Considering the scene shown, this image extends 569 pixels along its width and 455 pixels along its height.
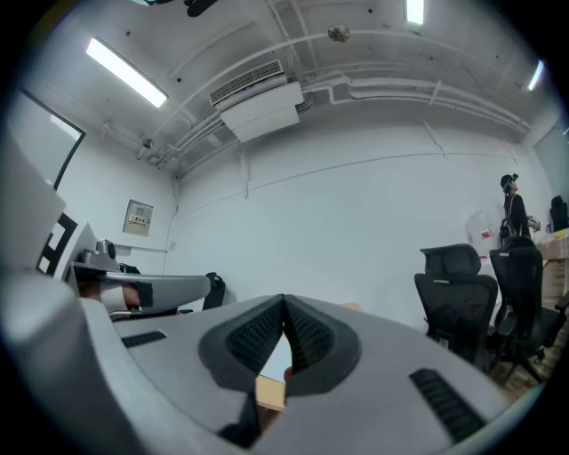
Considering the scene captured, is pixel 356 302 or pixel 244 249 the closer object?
pixel 356 302

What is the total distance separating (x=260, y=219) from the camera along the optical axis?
1.533 meters

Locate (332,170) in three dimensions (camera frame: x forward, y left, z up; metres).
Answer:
(1.381, -0.523, 0.639)

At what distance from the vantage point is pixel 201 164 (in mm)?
2172

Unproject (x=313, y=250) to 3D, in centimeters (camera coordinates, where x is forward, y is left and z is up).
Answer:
(127.8, -26.7, -22.1)

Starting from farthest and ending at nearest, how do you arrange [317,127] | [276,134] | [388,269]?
[276,134] → [317,127] → [388,269]

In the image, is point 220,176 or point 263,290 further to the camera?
point 220,176

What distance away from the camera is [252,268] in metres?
1.437

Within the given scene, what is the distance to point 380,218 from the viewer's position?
113.0cm

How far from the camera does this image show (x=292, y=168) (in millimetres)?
1547

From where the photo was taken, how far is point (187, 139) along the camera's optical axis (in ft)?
5.292

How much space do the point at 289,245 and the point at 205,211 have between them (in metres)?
1.430

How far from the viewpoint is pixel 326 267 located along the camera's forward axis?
1207 millimetres

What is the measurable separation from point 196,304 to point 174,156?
8.143 feet

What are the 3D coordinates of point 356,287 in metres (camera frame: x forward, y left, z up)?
(1.083, -0.639, -0.547)

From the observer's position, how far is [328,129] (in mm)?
1513

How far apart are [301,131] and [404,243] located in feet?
6.080

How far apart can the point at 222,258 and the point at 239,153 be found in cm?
156.3

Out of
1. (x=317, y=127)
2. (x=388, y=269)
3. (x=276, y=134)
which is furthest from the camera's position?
(x=276, y=134)

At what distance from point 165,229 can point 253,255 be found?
185.3 cm

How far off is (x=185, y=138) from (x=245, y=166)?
1139 millimetres

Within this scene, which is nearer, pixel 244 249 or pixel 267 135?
pixel 244 249

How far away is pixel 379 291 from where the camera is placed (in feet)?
3.295
